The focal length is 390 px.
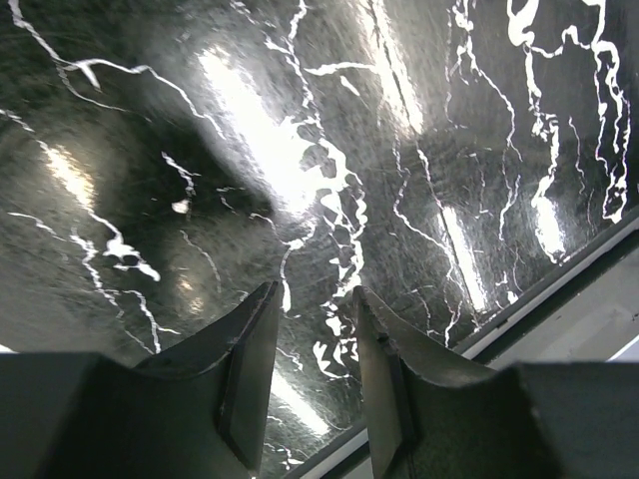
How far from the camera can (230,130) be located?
6.34 inches

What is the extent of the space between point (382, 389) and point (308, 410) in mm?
179

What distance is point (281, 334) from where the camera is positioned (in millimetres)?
215

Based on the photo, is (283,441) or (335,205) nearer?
(335,205)

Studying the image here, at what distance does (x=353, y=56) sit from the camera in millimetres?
168

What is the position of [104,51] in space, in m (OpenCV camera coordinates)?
(-0.075, -0.067, 0.134)

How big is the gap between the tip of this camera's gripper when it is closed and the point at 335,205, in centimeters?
6.0

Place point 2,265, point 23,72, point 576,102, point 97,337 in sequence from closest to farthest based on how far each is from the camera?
point 23,72, point 2,265, point 97,337, point 576,102

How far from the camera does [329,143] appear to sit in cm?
18.0

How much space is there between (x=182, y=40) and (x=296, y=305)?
0.439 feet

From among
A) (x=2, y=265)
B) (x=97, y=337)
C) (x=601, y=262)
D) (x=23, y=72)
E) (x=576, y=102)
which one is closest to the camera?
(x=23, y=72)

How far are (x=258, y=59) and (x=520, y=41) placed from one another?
0.138 m

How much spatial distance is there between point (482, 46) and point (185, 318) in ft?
0.650

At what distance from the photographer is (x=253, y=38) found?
150 millimetres

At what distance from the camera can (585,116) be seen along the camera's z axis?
23.8 centimetres

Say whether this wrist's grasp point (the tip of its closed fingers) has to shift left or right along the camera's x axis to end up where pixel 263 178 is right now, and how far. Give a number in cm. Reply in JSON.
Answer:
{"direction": "left", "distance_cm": 2.4}

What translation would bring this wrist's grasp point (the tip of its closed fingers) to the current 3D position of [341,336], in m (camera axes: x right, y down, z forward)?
(0.014, 0.037, 0.084)

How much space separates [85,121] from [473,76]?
0.177 metres

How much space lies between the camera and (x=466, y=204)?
0.229 m

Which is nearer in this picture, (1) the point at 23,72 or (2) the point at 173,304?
(1) the point at 23,72

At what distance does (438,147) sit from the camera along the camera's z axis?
205 millimetres

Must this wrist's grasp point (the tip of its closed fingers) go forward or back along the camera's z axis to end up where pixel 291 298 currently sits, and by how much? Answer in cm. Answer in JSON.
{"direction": "forward", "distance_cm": 5.8}

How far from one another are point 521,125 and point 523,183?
0.124 ft

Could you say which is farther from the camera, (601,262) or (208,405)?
(601,262)

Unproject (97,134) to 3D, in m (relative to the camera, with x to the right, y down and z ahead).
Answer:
(-0.083, -0.041, 0.143)

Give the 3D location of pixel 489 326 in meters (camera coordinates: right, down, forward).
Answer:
(0.126, 0.062, 0.289)

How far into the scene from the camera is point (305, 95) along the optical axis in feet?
0.548
